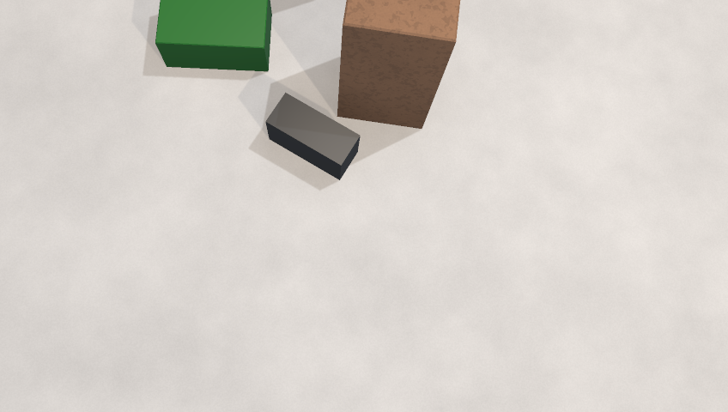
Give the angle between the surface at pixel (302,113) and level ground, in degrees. 0
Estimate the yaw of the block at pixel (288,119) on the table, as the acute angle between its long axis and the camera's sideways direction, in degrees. 30
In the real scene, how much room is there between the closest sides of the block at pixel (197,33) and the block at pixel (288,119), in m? 0.026
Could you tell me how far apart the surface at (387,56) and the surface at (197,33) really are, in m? 0.110
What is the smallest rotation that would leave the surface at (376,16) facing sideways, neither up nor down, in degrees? 90
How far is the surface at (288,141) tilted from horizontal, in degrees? 90
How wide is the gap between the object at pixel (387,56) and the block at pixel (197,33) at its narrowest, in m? 0.041
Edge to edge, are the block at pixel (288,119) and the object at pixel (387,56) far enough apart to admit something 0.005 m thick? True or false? True.
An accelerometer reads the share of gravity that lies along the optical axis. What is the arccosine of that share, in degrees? 16
